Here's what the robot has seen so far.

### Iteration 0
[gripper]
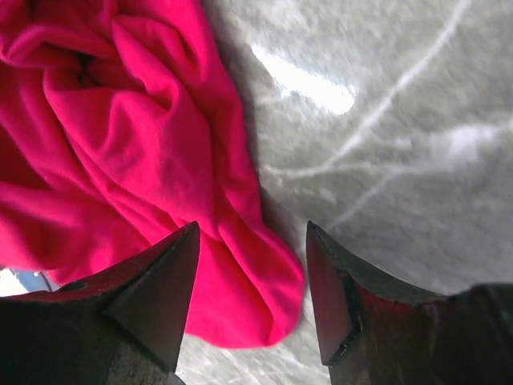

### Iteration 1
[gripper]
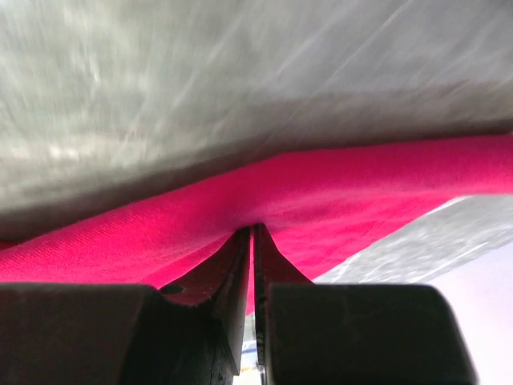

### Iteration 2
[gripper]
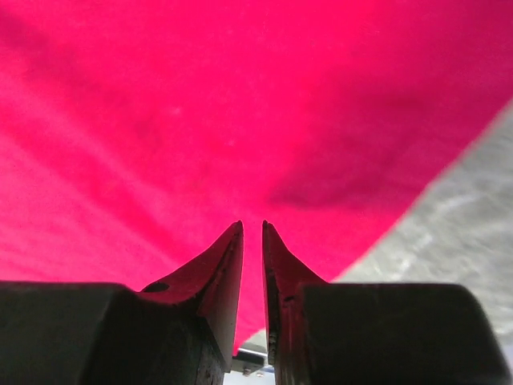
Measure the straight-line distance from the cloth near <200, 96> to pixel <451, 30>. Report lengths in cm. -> 8.7 cm
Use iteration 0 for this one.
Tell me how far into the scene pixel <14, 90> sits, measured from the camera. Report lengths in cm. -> 15.9 cm
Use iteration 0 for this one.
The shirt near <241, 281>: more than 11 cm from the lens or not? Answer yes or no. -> yes
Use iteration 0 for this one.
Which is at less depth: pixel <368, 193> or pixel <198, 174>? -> pixel <368, 193>
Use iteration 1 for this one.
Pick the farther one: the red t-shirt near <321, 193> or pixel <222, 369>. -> the red t-shirt near <321, 193>
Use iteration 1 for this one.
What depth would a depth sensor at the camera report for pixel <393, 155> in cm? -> 11.6 cm
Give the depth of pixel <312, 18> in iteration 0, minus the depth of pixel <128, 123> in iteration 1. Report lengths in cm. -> 2.3 cm
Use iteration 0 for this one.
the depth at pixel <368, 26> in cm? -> 10.0 cm
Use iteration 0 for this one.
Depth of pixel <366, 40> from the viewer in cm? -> 10.2 cm
